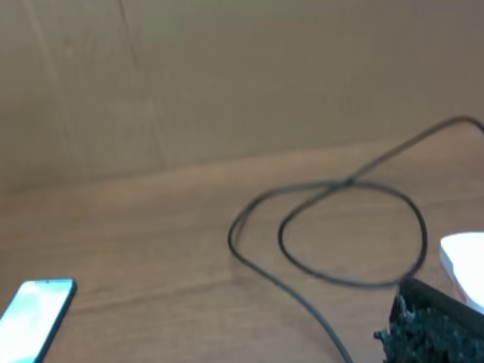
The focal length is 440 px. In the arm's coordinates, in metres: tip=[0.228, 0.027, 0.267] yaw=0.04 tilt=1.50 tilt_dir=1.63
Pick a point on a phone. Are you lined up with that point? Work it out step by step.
Phone: at (7, 362)
Spot straight below the gripper: below the picture
Offset right in the picture ≈ -0.248 m
Offset up in the picture ≈ 0.206 m
Picture right, in the arm's axes = (cos(yaw), sin(yaw)) = (cos(0.04), sin(0.04)) = (0.999, 0.040)
Picture up, in the arm's axes = (-sin(yaw), cos(yaw)) = (-0.040, 0.999)
Move = offset right × picture right + offset up × picture up = -0.248 × (0.999, 0.040) + 0.206 × (-0.040, 0.999) = (-0.256, 0.196) m
Target = tip + move = (0.228, 0.027) + (-0.256, 0.196) = (-0.028, 0.223) m
Length of the move = √((-0.256)² + 0.196²) = 0.322 m
Lined up (within 0.02 m)? 0.322 ≥ 0.02, so no
